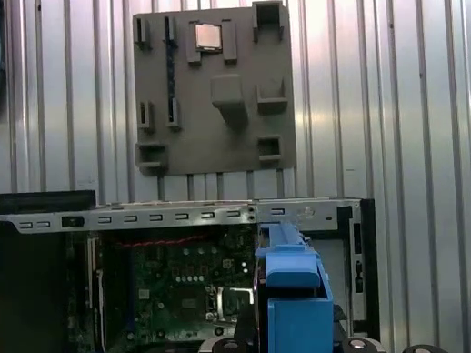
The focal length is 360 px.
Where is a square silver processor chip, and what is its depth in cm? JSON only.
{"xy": [208, 35], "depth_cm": 46.9}
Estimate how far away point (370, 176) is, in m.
0.484
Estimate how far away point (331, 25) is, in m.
0.491
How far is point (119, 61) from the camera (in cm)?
48.7
